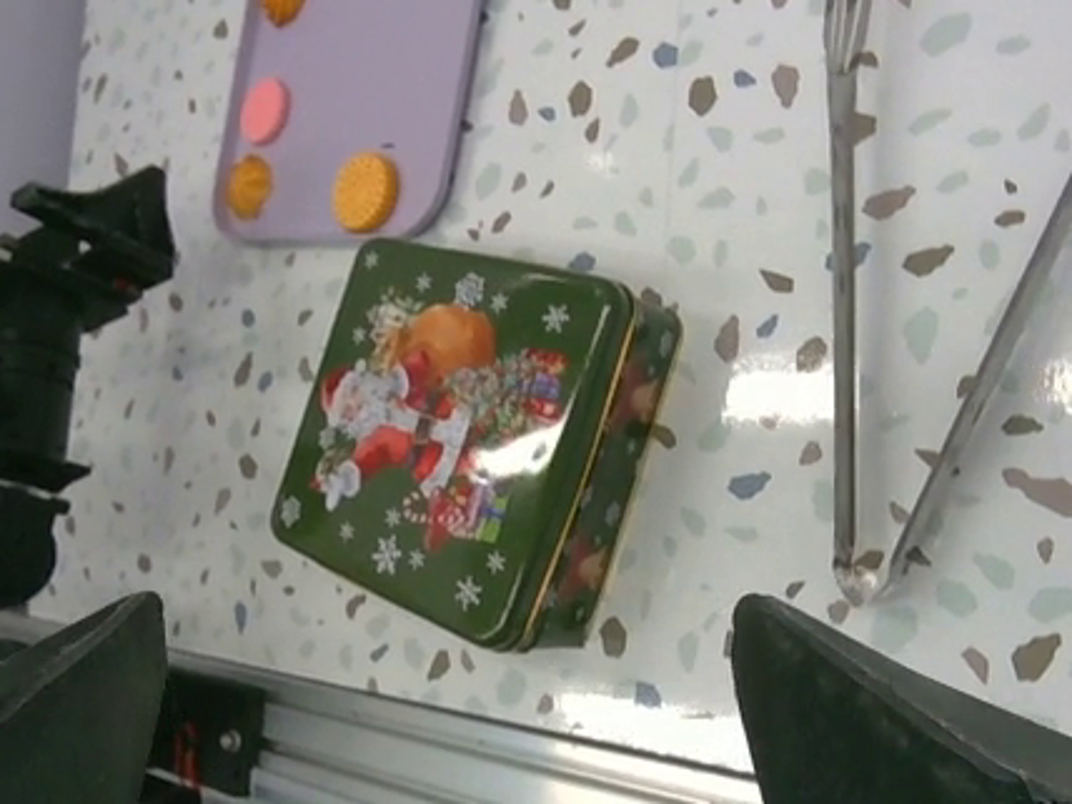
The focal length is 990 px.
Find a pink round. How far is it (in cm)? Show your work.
Location: (266, 111)
Opposite edges: (265, 78), (265, 144)
Size in pixels = 144 - 78 = 66 px
Real size ≈ 4.7 cm
Distance from the camera = focal length · real size / size in pixels = 990 · 4.7 / 66 = 70.5 cm
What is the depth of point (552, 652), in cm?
49.0
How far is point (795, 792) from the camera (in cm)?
12.4
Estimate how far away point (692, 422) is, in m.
0.451
